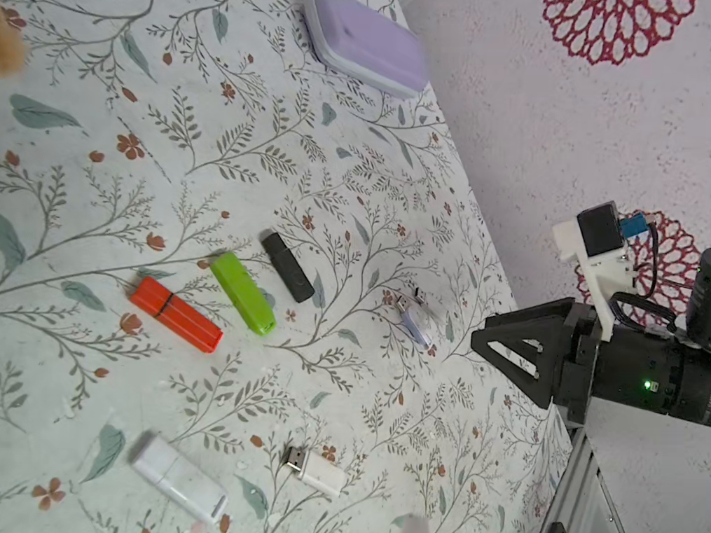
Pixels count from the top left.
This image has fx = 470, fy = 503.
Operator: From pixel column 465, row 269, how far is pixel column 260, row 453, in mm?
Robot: 349 millimetres or so.
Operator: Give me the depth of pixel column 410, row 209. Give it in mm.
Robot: It's about 530 millimetres away.
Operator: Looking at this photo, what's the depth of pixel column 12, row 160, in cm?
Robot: I'd estimate 27.4 centimetres.
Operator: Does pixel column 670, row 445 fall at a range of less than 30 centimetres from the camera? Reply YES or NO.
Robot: NO
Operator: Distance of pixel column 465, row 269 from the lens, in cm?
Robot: Roughly 57.2 centimetres from the viewpoint.
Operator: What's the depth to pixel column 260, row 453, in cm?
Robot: It's about 30.5 centimetres away.
